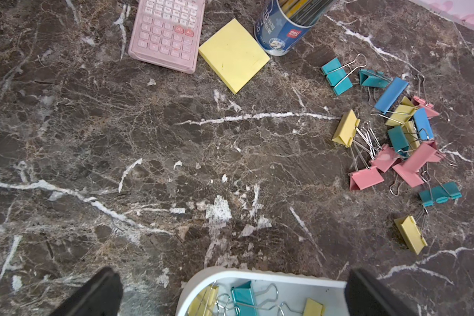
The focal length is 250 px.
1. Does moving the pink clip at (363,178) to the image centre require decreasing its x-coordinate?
Yes
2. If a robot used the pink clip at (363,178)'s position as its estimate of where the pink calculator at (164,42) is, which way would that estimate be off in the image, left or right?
Right
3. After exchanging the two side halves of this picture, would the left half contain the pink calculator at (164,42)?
No
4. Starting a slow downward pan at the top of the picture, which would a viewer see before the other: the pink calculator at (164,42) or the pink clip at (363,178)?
The pink calculator
